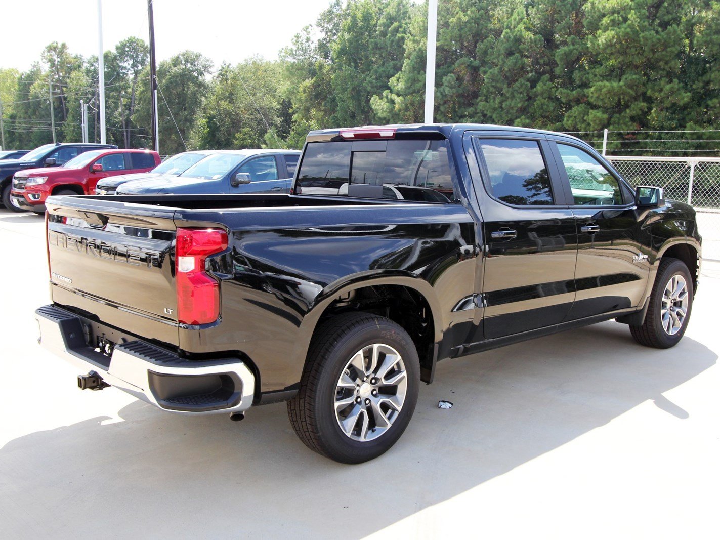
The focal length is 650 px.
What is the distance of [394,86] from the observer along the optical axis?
41.8 meters

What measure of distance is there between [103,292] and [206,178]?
8.87m

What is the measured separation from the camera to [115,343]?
3582 mm

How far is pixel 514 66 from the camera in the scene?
33930 mm

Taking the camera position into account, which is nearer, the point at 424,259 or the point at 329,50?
the point at 424,259

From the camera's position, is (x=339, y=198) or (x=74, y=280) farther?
(x=339, y=198)

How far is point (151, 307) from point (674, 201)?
193 inches

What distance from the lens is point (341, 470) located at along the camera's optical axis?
3.65 meters

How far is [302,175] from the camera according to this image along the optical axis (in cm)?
524

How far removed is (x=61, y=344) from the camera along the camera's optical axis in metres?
3.72

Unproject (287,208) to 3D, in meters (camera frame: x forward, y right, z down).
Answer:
(3.27, -0.36, -0.31)

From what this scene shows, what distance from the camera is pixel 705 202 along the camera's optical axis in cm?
2322

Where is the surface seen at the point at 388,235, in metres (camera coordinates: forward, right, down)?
(3.66, 0.16, -0.19)

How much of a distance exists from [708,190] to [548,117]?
11142mm

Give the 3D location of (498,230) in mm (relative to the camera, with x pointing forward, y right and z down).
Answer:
(4231, 902, -260)

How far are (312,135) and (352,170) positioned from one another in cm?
60

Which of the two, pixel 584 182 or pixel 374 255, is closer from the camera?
pixel 374 255

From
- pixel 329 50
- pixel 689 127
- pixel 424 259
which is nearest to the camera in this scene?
pixel 424 259

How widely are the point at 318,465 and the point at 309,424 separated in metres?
0.42

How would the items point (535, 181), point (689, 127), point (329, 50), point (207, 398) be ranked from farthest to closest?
point (329, 50) → point (689, 127) → point (535, 181) → point (207, 398)

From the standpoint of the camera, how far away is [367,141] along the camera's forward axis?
462 centimetres

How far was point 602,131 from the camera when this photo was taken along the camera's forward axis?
2771cm

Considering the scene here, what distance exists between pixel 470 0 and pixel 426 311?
123 ft
